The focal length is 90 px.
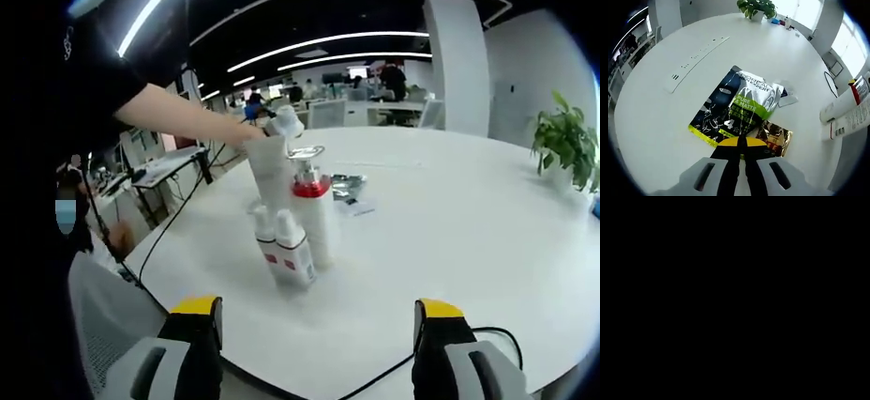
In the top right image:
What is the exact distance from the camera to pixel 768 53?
9.92 inches

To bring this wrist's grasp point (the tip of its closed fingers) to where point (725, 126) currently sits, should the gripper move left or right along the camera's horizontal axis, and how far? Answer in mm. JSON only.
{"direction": "left", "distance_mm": 19}

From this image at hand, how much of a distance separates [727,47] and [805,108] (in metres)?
0.29

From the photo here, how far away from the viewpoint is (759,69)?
0.20 metres

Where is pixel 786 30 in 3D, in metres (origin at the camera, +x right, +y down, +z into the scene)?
(0.461, -0.682, 0.581)

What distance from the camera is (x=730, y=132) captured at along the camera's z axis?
0.384 ft

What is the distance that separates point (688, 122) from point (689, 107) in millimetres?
28

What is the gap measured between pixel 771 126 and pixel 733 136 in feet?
0.21

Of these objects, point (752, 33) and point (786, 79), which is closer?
point (786, 79)

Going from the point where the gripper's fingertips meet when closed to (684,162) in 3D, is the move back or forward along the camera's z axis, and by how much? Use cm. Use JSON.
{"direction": "back", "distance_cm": 3.1}

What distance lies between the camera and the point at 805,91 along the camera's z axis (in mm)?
190

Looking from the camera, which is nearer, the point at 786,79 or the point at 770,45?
the point at 786,79

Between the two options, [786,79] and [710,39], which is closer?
[786,79]

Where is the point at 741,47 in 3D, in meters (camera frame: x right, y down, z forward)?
(0.000, -0.164, 0.249)

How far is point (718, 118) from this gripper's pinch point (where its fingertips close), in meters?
0.04

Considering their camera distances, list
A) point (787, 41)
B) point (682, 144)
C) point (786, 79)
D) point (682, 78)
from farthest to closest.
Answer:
point (787, 41) > point (786, 79) > point (682, 78) > point (682, 144)

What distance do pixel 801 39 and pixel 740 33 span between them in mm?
702

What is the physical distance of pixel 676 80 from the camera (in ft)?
0.55

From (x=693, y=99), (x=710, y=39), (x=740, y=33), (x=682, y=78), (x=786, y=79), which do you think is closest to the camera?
(x=693, y=99)

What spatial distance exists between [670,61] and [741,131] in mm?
305

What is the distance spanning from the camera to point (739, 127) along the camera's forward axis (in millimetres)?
120

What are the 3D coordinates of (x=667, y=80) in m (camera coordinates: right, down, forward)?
(-0.195, -0.047, 0.166)

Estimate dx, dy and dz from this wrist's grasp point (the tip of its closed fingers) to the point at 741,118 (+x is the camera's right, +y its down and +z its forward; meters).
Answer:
(0.005, -0.020, 0.000)

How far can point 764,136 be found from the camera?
0.12 m

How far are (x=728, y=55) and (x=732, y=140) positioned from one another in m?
0.21

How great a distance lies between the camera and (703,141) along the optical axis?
117 mm

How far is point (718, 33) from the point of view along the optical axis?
31.5cm
